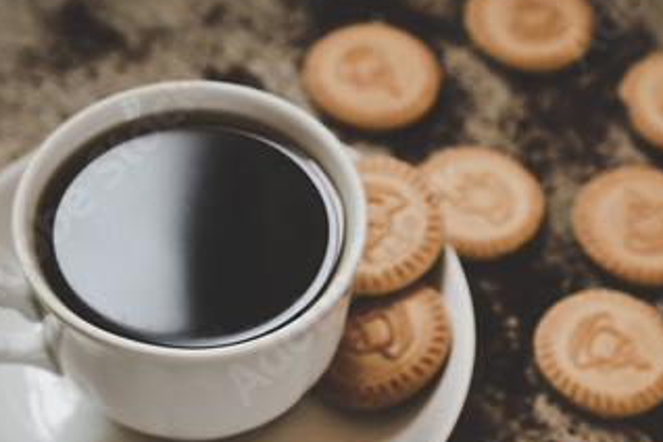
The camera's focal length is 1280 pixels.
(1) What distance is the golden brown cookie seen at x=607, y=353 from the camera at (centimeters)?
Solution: 38.5 centimeters
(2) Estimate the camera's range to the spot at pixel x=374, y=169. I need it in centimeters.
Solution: 36.7 centimeters
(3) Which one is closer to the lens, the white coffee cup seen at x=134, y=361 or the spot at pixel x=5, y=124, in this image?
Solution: The white coffee cup seen at x=134, y=361
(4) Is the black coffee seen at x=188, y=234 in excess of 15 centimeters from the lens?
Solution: Yes
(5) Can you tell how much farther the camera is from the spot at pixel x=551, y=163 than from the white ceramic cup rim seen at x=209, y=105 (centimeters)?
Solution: 10.0 centimeters
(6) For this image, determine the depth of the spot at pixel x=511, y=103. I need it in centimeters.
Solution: 43.9 centimeters
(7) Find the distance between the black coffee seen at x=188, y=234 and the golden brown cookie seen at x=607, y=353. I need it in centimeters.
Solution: 13.8 centimeters
